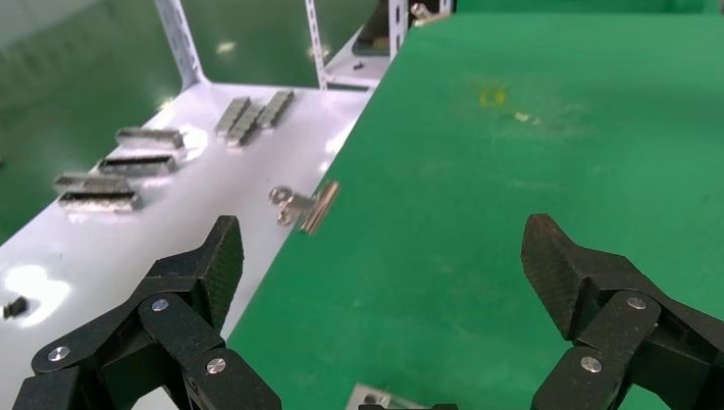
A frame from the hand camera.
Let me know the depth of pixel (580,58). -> 60.2 cm.
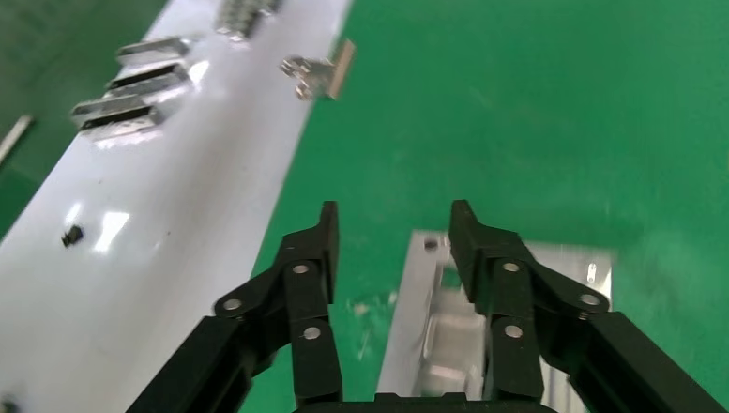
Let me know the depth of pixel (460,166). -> 29.1 cm.
